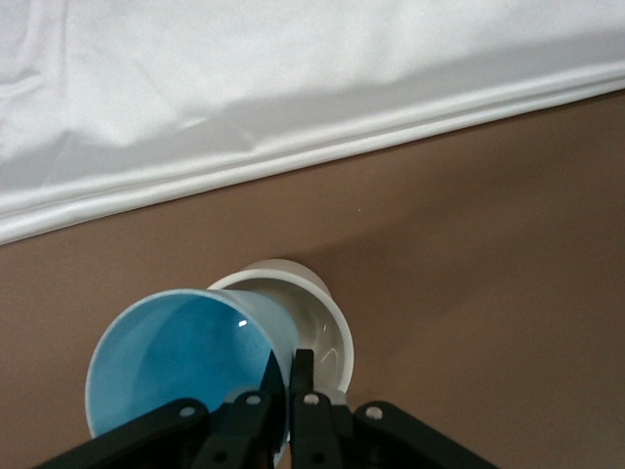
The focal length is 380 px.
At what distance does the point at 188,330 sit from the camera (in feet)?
0.658

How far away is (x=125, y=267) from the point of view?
0.275 meters

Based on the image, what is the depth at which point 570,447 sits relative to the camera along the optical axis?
290 mm

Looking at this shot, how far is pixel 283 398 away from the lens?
131 millimetres

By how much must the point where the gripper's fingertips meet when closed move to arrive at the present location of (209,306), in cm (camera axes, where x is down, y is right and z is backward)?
(-2.5, -4.8, -4.4)

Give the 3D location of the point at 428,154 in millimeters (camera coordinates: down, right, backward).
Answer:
(-61, 82, -275)

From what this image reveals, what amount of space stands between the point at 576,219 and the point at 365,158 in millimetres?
164

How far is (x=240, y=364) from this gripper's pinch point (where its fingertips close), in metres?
0.059

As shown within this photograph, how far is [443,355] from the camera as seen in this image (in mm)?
284

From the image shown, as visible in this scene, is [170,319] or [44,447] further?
[44,447]

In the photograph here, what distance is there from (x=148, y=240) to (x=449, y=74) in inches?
9.74

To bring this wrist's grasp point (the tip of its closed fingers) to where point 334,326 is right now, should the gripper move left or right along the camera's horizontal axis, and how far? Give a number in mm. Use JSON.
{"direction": "right", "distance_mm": 22}

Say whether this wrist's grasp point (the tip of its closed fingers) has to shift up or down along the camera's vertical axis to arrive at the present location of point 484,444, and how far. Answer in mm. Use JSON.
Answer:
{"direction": "down", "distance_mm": 96}

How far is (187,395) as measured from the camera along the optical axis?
0.622 feet

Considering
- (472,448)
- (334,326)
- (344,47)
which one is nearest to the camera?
(334,326)

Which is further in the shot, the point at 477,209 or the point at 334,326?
the point at 477,209

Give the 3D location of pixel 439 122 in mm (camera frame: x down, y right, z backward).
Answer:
(-83, 89, -270)

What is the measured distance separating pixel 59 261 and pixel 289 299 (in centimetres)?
17.7

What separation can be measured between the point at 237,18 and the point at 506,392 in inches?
13.36

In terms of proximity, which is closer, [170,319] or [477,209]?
[170,319]

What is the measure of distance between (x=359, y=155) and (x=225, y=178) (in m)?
0.098

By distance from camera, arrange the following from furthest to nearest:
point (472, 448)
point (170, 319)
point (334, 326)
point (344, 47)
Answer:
point (472, 448)
point (344, 47)
point (334, 326)
point (170, 319)

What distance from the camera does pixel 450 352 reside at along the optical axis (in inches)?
11.17

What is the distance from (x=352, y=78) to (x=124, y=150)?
169 millimetres

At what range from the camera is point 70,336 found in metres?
0.278

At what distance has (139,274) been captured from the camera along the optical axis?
0.905 feet

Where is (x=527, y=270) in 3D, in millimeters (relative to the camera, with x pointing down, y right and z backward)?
(23, 159, -281)
